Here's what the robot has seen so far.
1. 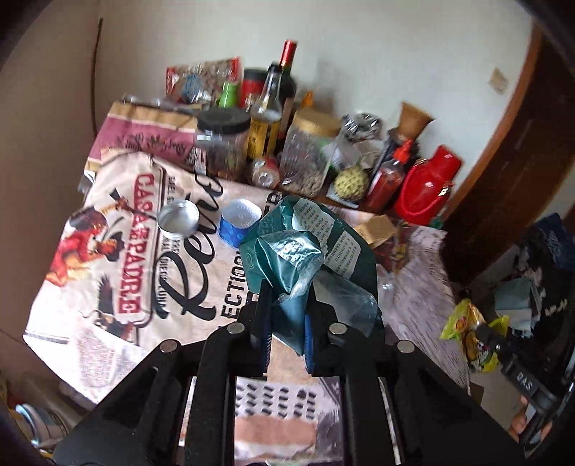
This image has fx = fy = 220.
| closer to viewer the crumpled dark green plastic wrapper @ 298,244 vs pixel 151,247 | the crumpled dark green plastic wrapper @ 298,244 |
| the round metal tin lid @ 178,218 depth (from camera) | 0.325 meters |
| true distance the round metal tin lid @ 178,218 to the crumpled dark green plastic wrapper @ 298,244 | 0.284 meters |
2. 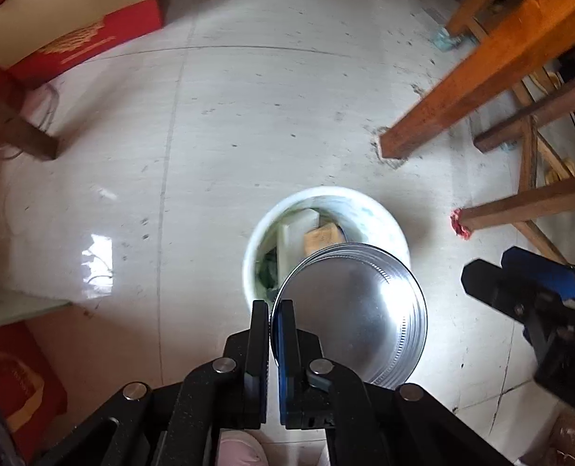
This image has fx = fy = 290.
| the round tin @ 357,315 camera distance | 0.140 meters |
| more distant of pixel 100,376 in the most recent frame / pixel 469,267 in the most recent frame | pixel 100,376 in the most recent frame |
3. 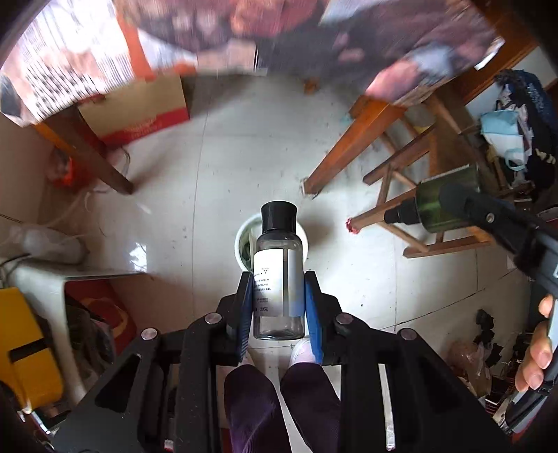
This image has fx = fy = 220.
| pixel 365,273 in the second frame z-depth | 0.142 meters |
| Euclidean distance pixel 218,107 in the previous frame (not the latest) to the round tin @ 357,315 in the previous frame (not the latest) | 0.447 meters |
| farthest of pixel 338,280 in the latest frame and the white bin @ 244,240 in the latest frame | pixel 338,280 in the latest frame |
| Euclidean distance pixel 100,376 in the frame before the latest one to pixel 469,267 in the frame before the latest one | 0.556 meters |
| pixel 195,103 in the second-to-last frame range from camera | 0.462 meters |
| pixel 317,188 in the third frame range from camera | 0.695 meters |
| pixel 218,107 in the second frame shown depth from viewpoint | 0.466 meters |
